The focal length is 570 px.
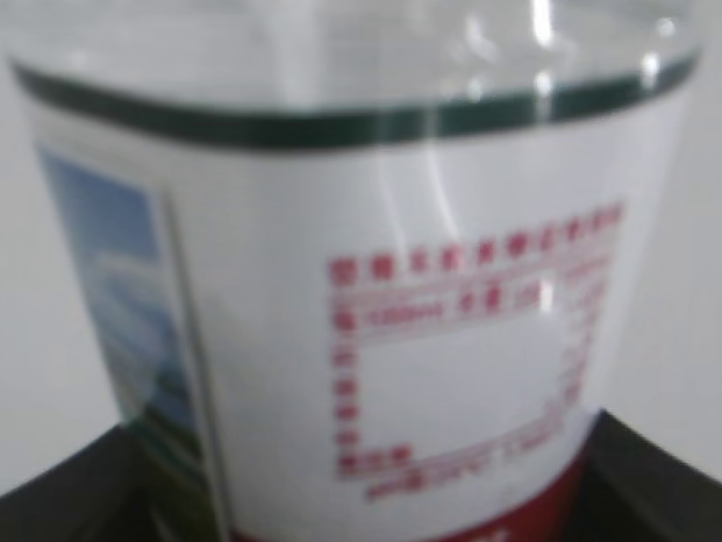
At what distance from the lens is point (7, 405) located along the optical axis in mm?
271

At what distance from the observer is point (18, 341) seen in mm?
281

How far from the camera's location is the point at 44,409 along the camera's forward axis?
0.891ft

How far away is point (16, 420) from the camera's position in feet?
0.89
